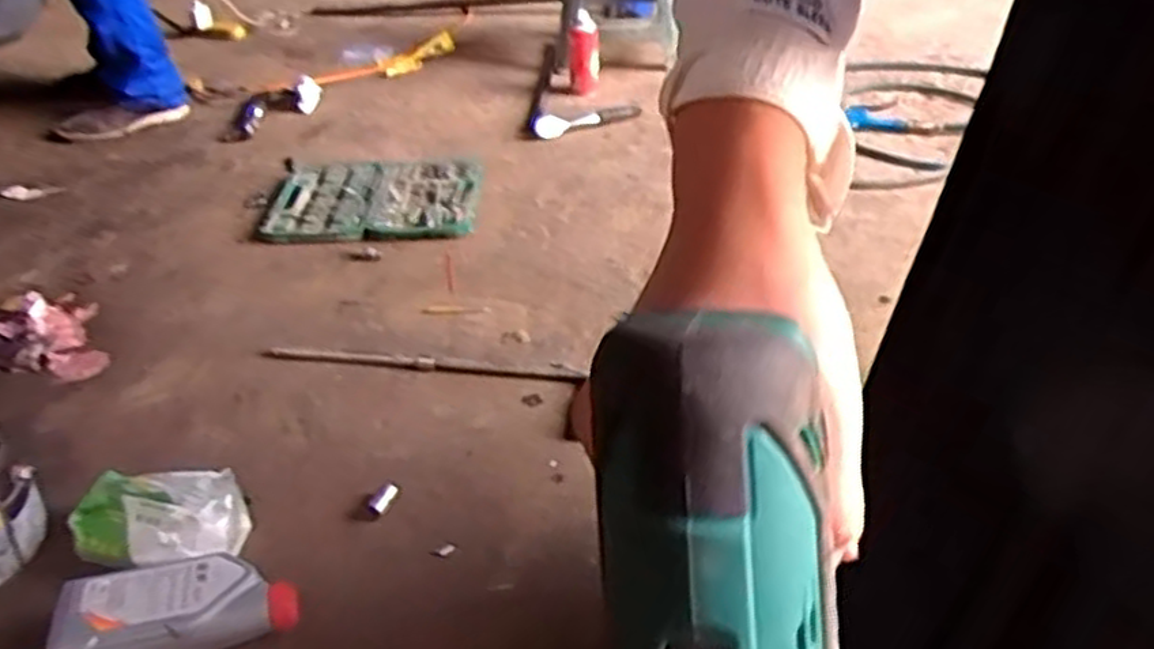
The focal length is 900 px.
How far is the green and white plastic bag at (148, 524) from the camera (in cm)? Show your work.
Edge pixels: (67, 520), (251, 517)
Physical size ≈ 21.0 cm
Apparent size = √((251 − 67)² + (520 − 517)²) = 184 px
Depth = focal length × physical size / apparent size = 900 × 21.0 / 184 = 102.7 cm
